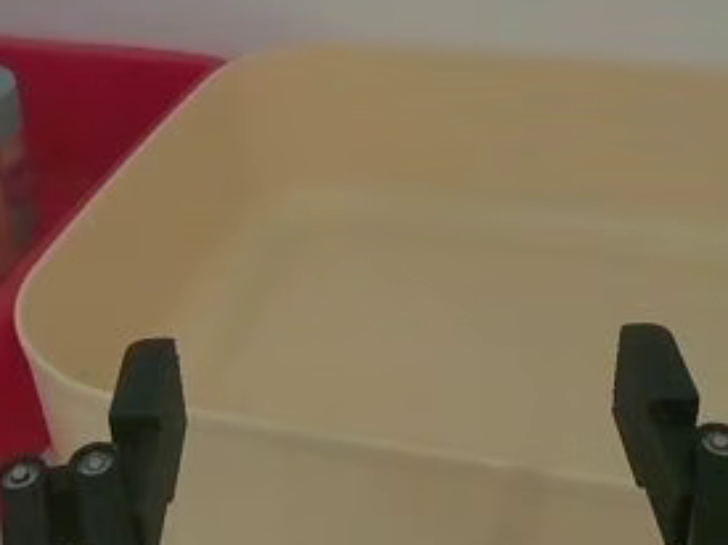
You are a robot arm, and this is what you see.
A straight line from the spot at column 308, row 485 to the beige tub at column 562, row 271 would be 8.8 in long.
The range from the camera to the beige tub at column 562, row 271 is 17.6 in.
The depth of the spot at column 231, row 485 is 10.2 in.
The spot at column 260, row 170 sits 18.6 in from the camera.
